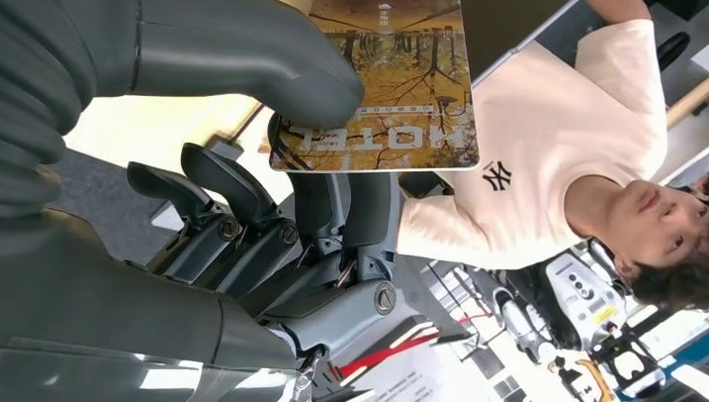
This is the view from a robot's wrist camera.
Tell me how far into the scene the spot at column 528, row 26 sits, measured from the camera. approximately 0.32 meters
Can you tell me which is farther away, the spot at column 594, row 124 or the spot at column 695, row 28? the spot at column 695, row 28
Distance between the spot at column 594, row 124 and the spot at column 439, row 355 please approximately 5.92 meters
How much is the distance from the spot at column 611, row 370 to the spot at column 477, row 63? approximately 2.12 meters
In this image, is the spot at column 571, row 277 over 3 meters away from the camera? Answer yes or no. no
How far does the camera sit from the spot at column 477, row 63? approximately 0.33 meters
